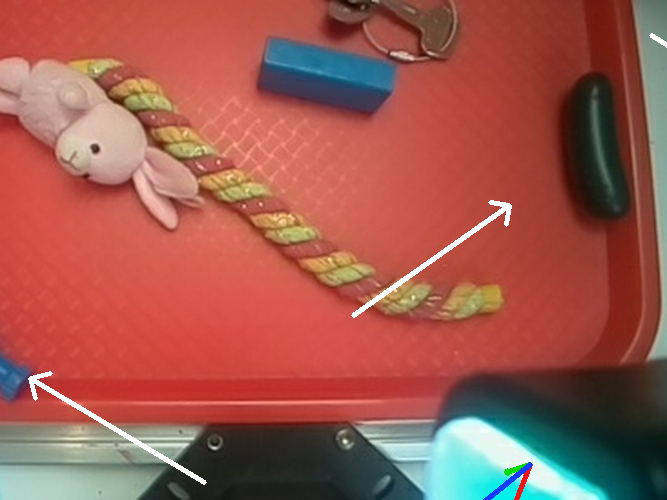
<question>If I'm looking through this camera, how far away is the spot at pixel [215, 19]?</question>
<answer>29.3 centimeters.</answer>
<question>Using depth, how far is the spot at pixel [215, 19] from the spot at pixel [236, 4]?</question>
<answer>1.3 centimeters.</answer>
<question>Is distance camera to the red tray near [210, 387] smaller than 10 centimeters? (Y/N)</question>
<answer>N.</answer>
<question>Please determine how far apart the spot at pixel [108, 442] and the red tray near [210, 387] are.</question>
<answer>5.6 centimeters.</answer>
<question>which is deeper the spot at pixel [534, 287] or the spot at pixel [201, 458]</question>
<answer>The spot at pixel [534, 287].</answer>
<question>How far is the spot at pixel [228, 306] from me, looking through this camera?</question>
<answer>28.2 centimeters.</answer>
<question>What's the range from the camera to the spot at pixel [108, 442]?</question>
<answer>27.1 centimeters.</answer>
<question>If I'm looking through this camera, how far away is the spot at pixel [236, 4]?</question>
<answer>29.6 centimeters.</answer>
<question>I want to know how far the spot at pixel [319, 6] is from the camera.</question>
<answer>30.4 centimeters.</answer>
